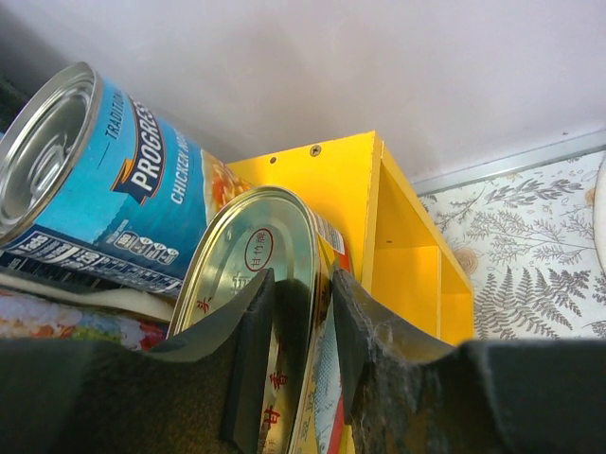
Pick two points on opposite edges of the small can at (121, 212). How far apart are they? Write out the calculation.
Actual span ≈ 10.6 cm
Endpoints: (8, 130), (188, 261)
Span in pixels = √((188 - 8)² + (261 - 130)²) = 223 px
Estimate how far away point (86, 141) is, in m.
0.130
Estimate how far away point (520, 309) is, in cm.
43.5
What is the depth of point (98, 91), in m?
0.136
